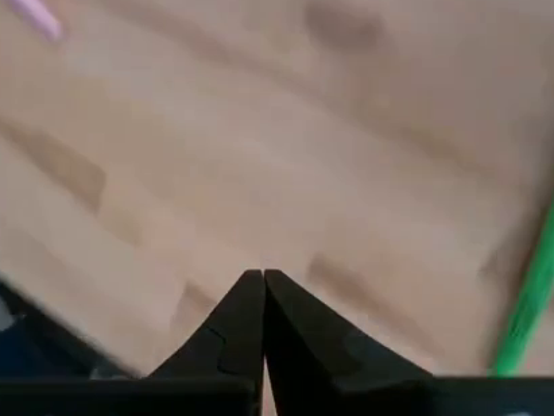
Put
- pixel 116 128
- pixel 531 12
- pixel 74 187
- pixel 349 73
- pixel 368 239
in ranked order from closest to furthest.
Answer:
pixel 531 12 < pixel 349 73 < pixel 368 239 < pixel 116 128 < pixel 74 187

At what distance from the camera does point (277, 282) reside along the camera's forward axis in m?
0.096

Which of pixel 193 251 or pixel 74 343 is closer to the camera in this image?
pixel 193 251

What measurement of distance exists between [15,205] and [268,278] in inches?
9.99

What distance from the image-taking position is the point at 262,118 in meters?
0.207

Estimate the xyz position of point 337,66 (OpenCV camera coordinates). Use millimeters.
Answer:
(25, -60, 190)

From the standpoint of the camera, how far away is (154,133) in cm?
22.7

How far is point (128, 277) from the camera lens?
0.267 m

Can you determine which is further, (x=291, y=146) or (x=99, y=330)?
(x=99, y=330)

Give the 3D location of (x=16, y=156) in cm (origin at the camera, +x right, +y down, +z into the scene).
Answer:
(-16.9, -3.4, 26.5)

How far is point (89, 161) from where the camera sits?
24.7 cm

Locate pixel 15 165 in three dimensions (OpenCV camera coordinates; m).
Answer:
(-0.172, -0.028, 0.268)

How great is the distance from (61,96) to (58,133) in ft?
0.073

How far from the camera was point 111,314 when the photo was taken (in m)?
0.283

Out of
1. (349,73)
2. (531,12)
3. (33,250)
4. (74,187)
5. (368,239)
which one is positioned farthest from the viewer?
(33,250)

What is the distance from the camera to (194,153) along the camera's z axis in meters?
0.224

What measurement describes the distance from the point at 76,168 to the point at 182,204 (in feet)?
0.245

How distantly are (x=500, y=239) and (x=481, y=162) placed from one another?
3.4 centimetres

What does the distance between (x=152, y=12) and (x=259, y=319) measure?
18.2 cm

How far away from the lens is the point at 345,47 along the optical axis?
7.32 inches

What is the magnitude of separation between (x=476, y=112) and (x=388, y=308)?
3.82 inches

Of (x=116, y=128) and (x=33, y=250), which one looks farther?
(x=33, y=250)

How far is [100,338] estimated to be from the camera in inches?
11.60
